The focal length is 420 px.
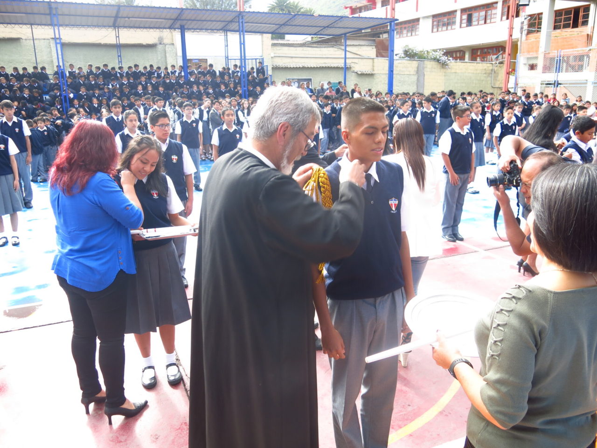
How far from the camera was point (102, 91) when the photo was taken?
54.5ft

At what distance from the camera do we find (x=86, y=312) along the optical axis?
2.42 m

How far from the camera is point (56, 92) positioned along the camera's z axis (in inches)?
613

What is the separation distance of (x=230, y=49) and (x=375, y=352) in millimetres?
27413

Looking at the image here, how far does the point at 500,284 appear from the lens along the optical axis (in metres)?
4.52

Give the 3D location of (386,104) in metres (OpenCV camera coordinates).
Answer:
(3.31, -4.51, 15.84)

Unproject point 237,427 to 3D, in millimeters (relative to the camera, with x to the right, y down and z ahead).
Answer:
(-226, 750, 1548)

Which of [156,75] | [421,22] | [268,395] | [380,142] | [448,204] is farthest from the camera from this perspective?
[421,22]

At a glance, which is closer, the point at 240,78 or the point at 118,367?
the point at 118,367

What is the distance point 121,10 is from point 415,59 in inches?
874

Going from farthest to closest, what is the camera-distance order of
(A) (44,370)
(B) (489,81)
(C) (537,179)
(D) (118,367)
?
1. (B) (489,81)
2. (A) (44,370)
3. (D) (118,367)
4. (C) (537,179)

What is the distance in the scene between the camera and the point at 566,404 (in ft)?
3.64

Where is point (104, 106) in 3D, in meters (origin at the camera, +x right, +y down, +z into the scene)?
(-6.19, -3.74, 13.38)

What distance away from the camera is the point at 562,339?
1.02 metres

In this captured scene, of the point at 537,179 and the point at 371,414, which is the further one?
the point at 371,414

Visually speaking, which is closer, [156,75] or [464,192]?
[464,192]

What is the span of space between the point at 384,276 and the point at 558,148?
4054mm

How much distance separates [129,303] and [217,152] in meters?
5.64

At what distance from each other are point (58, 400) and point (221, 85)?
57.5 feet

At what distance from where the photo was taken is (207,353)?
1.56m

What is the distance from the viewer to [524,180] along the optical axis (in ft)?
6.84

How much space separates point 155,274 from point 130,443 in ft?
3.31

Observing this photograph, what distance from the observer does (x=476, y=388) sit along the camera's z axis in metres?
1.18
